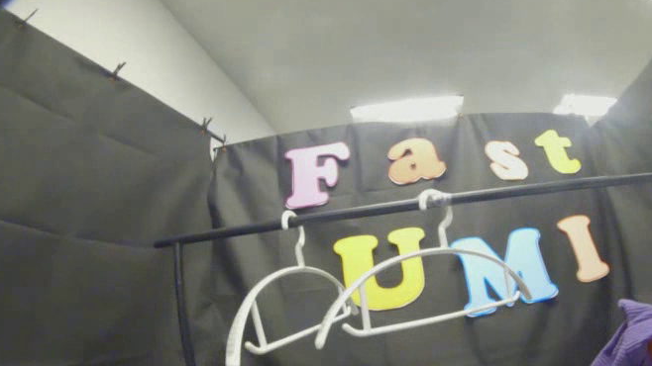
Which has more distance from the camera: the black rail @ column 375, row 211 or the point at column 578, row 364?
The point at column 578, row 364, by depth.
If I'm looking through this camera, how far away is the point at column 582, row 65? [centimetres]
About 202.6 centimetres.
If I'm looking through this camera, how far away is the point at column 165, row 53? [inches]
I'd say 64.6 inches.
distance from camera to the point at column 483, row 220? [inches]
Estimated at 38.9 inches.
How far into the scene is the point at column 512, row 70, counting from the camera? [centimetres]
Maybe 241.8 centimetres.
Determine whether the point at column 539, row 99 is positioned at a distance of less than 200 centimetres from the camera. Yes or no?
No.
